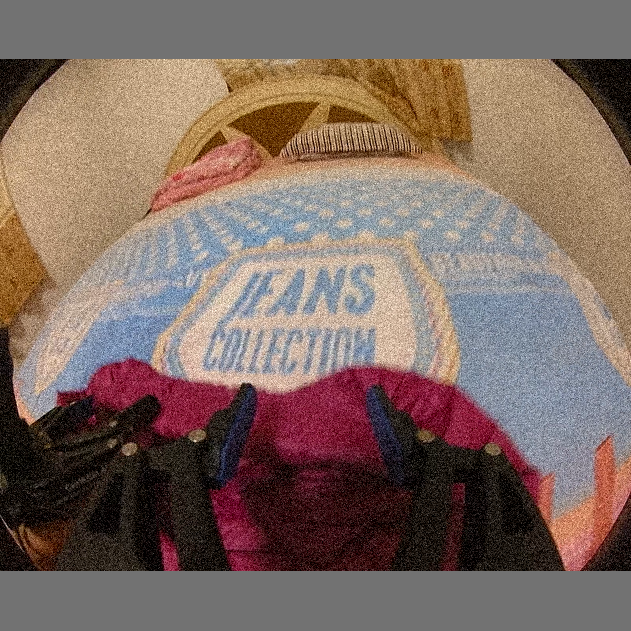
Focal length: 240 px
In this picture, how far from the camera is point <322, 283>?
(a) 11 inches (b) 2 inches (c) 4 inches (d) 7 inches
a
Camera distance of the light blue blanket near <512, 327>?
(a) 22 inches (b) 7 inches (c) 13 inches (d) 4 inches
b
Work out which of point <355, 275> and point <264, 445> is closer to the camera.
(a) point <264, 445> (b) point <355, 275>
a
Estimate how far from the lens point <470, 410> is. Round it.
5 inches
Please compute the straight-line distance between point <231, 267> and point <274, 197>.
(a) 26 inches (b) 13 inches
b
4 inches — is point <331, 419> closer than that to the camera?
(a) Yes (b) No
b
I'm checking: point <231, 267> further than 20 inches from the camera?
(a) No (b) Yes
a
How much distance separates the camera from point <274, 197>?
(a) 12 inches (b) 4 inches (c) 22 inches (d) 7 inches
c
